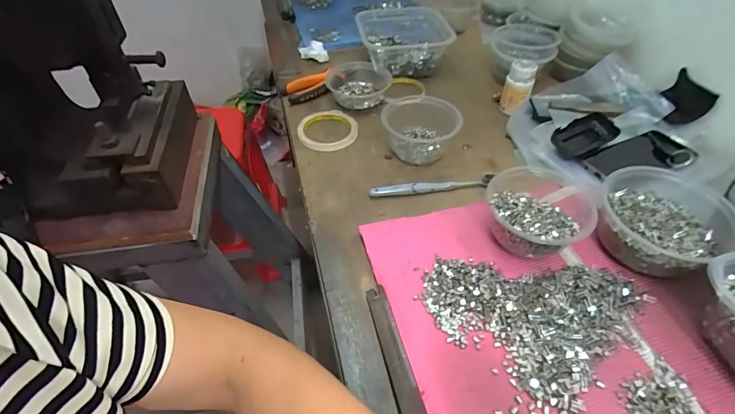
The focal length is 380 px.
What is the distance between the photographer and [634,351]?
0.374 m

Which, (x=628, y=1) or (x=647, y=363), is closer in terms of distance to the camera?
(x=647, y=363)

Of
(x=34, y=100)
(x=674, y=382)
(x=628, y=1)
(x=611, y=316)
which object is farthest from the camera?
(x=628, y=1)

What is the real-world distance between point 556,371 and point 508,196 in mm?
198

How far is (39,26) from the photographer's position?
0.434 meters

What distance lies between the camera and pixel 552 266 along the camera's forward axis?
1.448 feet

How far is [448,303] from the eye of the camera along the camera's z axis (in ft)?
1.330

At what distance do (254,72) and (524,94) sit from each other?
136.0 cm

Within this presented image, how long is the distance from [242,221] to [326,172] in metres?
0.495

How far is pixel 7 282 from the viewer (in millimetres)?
191

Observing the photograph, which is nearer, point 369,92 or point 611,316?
point 611,316

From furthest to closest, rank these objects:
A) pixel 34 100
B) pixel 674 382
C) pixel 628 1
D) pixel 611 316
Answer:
pixel 628 1 > pixel 34 100 > pixel 611 316 > pixel 674 382

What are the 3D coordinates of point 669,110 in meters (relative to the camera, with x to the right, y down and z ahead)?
(0.487, -0.155, 0.617)

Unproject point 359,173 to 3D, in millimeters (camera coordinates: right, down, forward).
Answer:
(-11, -50, 566)

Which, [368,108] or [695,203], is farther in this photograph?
[368,108]

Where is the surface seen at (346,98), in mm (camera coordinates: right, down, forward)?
(-35, -186, 656)

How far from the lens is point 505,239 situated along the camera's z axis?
0.434 m

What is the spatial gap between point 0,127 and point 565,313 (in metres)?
0.716

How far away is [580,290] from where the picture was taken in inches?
16.05

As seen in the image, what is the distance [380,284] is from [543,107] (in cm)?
44.0

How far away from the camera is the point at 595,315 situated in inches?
15.44

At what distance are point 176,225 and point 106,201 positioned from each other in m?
0.116

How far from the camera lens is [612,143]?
57.4cm
